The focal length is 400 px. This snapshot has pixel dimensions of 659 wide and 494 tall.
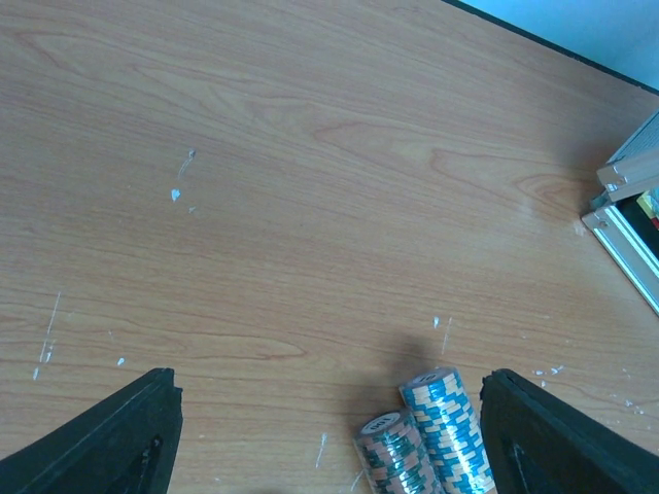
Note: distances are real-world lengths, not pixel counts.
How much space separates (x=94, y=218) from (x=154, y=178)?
0.146 ft

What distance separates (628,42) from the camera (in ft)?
1.590

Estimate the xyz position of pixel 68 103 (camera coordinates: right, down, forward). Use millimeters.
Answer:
(-167, -94, 258)

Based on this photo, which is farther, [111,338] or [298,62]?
[298,62]

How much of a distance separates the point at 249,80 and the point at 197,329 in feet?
0.629

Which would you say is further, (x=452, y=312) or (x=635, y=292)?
(x=635, y=292)

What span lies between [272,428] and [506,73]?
409 millimetres

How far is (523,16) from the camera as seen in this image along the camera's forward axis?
0.465m

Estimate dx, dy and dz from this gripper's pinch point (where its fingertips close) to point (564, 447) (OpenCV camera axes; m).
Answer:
(0.036, -0.004, -0.032)

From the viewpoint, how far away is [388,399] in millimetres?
271

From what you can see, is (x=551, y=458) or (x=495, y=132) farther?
(x=495, y=132)

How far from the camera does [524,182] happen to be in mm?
380

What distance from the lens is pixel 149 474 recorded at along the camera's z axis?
0.263ft

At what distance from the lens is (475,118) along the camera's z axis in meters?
0.383

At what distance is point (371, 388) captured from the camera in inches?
10.59

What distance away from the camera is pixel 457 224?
337 mm

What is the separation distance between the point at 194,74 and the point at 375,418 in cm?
27.4

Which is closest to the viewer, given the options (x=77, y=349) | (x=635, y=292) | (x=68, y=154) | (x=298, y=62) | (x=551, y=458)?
(x=551, y=458)

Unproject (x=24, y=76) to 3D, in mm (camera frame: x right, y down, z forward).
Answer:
(-192, -109, 253)

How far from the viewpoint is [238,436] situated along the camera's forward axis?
0.233m

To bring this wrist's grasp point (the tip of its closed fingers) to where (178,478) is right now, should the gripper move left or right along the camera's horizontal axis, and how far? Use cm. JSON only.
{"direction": "left", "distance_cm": 8.2}

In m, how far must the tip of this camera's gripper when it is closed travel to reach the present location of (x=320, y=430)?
0.174

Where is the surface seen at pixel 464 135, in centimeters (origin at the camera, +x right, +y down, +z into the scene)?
(12.8, -10.5, 37.2)

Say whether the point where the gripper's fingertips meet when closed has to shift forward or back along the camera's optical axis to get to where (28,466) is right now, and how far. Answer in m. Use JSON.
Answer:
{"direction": "back", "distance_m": 0.041}

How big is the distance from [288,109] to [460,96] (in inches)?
7.02

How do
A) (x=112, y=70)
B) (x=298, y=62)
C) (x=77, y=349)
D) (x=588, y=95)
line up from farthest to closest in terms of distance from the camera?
(x=588, y=95)
(x=298, y=62)
(x=112, y=70)
(x=77, y=349)

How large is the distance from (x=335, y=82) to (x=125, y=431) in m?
0.322
